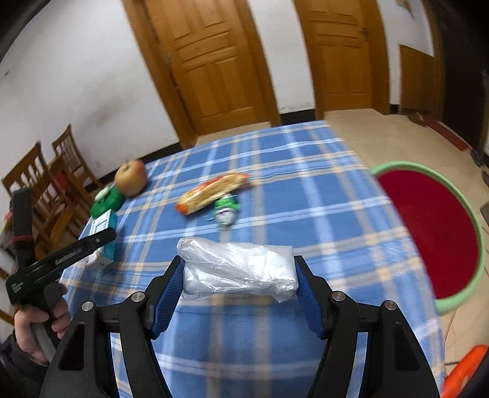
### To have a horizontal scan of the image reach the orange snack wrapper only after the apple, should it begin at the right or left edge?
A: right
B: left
B

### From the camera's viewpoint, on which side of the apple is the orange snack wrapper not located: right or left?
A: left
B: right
A

